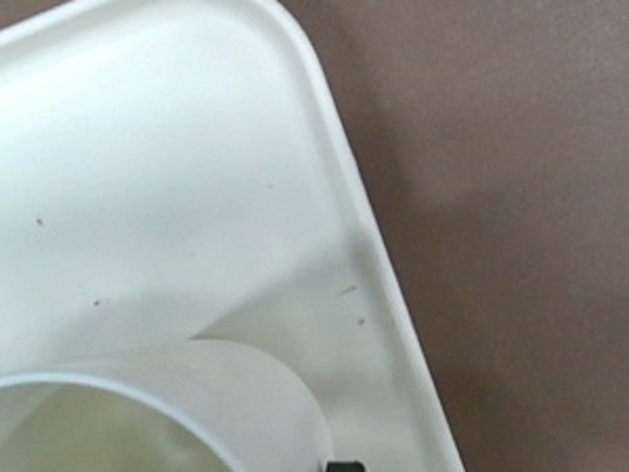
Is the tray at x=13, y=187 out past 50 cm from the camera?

No.

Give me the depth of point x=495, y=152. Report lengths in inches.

Maybe 7.4 in.

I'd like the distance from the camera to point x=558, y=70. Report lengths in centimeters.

18.3 cm, roughly.

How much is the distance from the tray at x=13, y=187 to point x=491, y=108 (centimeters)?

About 12.1 cm, straight-line.

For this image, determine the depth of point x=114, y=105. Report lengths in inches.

About 7.9 in from the camera.

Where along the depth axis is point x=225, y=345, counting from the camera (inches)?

Point x=225, y=345 sits about 7.9 in away.

